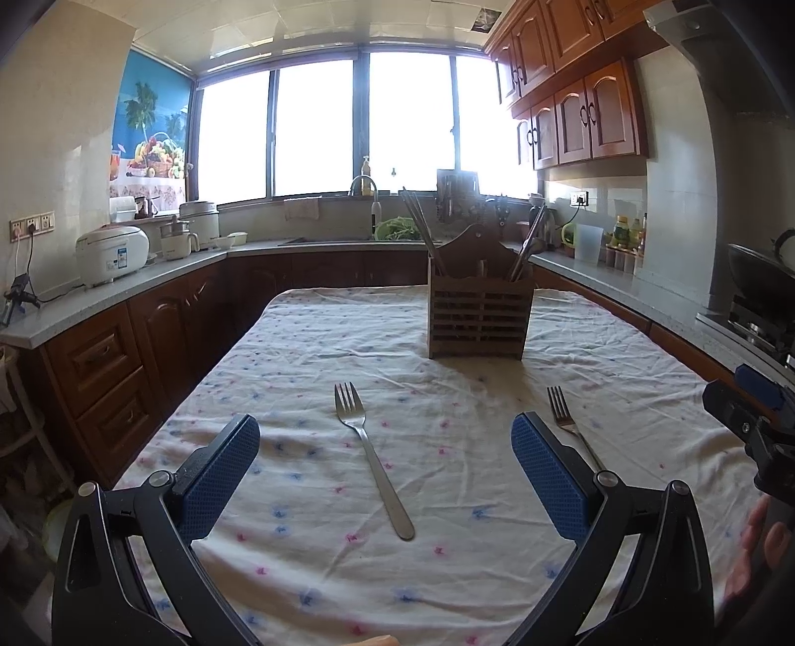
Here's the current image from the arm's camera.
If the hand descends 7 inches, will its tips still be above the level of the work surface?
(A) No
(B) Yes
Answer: A
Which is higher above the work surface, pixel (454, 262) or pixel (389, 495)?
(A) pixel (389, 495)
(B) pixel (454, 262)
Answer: B
